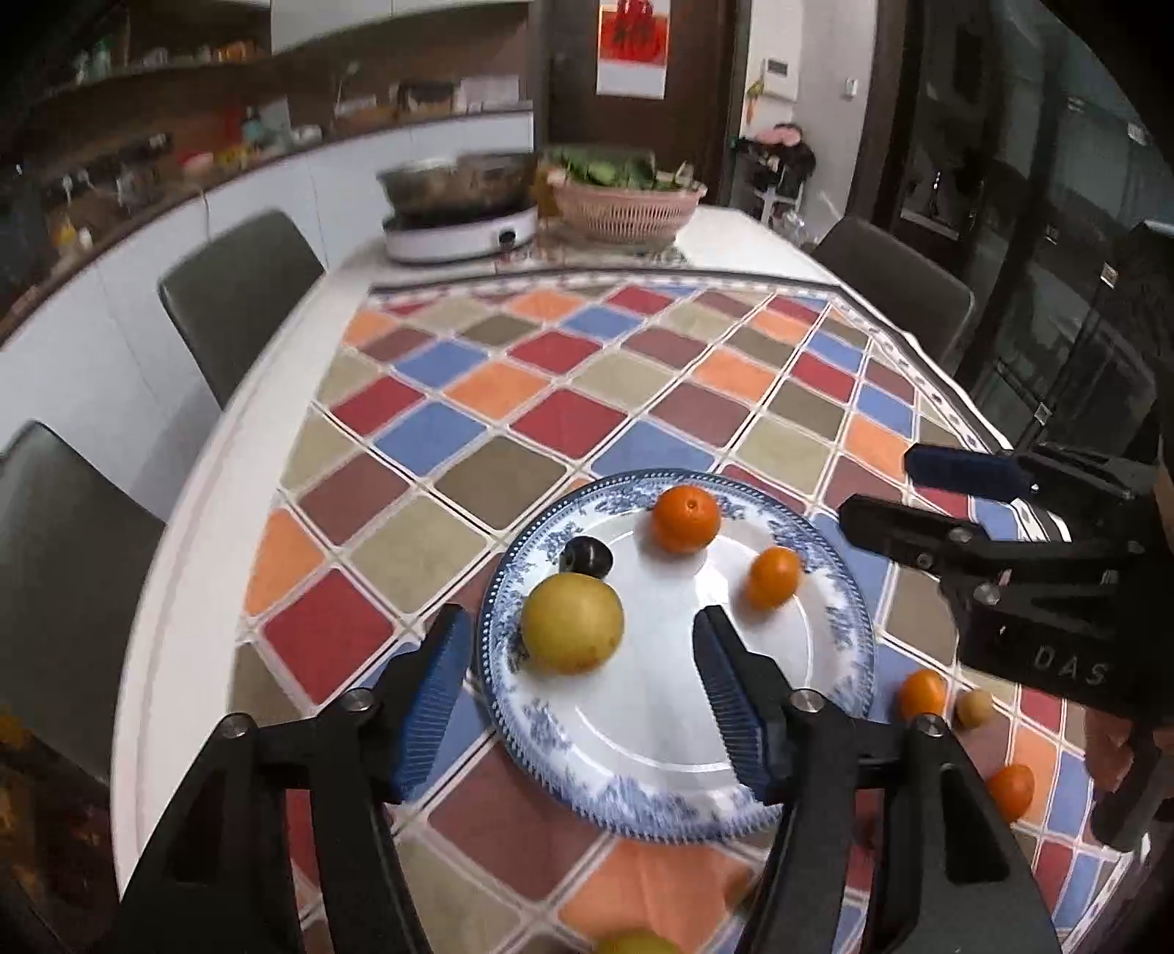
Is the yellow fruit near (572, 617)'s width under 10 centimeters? Yes
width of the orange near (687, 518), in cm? 3.9
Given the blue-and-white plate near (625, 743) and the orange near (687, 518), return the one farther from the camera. orange
